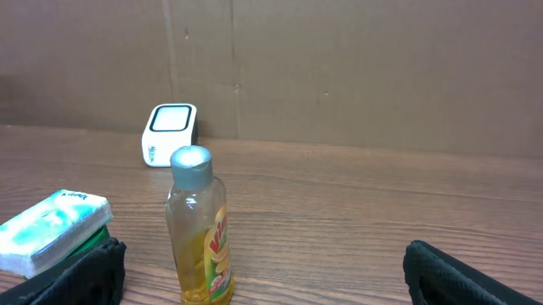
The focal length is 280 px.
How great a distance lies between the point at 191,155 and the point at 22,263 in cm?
13.8

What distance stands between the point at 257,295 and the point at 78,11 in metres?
0.671

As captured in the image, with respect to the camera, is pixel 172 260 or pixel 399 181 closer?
pixel 172 260

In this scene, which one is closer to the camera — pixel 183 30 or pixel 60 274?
pixel 60 274

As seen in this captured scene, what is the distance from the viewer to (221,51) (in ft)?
1.893

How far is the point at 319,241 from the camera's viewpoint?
355 mm

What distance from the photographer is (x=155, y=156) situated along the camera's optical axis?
1.676 feet

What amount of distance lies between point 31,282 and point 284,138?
1.919 feet

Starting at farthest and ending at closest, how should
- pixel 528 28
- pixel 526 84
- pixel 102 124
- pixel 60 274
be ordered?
pixel 102 124
pixel 526 84
pixel 528 28
pixel 60 274

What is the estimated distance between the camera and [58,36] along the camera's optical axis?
2.039ft

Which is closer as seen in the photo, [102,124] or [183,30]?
[183,30]

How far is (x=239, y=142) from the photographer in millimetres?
634

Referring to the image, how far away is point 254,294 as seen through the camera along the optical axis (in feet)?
0.941

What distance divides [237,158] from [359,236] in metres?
0.286

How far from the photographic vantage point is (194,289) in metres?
0.245

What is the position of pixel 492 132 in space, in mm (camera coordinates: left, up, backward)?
(-448, 40, -564)

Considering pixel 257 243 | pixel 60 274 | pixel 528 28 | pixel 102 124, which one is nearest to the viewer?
pixel 60 274

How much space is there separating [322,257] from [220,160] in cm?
29.5

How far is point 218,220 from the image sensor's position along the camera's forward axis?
22.9 cm

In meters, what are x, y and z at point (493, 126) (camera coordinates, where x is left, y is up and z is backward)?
(-0.446, 0.052, -0.559)

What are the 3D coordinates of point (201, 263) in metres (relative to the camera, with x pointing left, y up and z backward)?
(0.057, -0.091, -0.231)

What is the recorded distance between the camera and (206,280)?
241 millimetres

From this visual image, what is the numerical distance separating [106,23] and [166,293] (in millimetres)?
573
